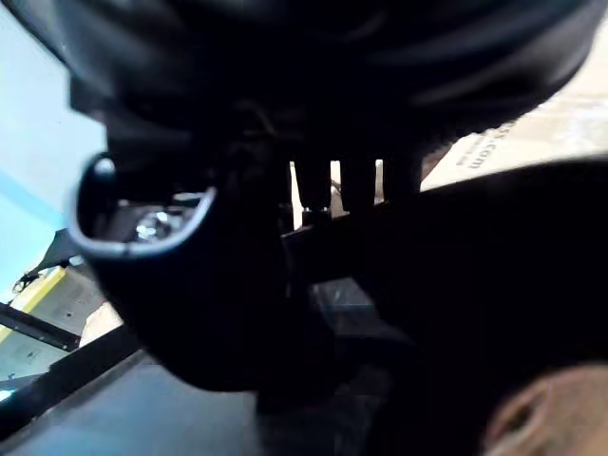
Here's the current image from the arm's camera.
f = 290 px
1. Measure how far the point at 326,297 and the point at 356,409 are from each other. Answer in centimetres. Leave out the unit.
3.4
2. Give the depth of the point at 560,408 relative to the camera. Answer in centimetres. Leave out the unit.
6.2
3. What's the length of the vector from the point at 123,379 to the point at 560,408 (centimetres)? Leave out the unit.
15.5
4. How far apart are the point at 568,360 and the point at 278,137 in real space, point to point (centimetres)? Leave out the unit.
8.3
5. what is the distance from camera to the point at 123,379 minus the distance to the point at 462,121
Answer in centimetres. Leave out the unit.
6.7
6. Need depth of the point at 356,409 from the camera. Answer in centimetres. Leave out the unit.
7.3
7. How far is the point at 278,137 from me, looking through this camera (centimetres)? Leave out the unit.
6.1
